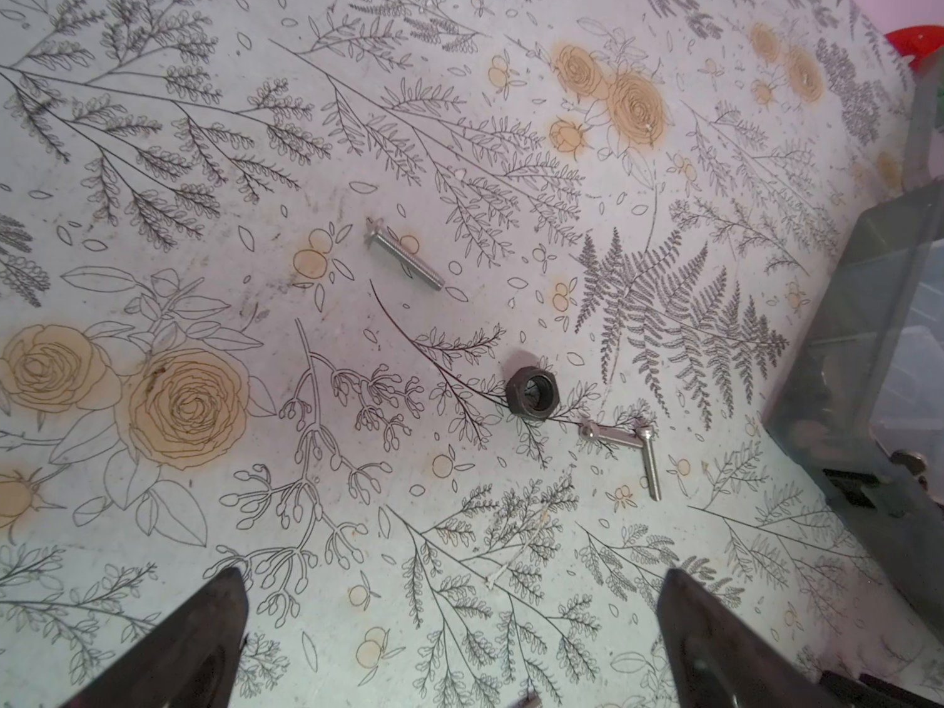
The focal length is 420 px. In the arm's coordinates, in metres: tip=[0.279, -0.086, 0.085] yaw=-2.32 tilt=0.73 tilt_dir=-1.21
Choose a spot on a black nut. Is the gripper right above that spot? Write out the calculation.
Black nut: at (532, 390)
Spot straight below the gripper: (386, 514)
Offset right in the image: about 0.065 m
Offset up in the image: about 0.046 m
Image right, in the arm's axes = (cos(yaw), sin(yaw)) = (cos(-2.32), sin(-2.32)) = (-0.681, -0.732)
Image up, in the arm's axes = (-sin(yaw), cos(yaw)) = (0.732, -0.681)
Move = offset right * image right + offset up * image up = 0.065 * (-0.681, -0.732) + 0.046 * (0.732, -0.681) = (-0.011, -0.079) m
Target = tip + move = (0.279, -0.086) + (-0.011, -0.079) = (0.268, -0.165) m
Distance to move = sqrt((-0.011)^2 + (-0.079)^2) = 0.080 m
Lined up (within 0.02 m)? 0.080 >= 0.02, so no
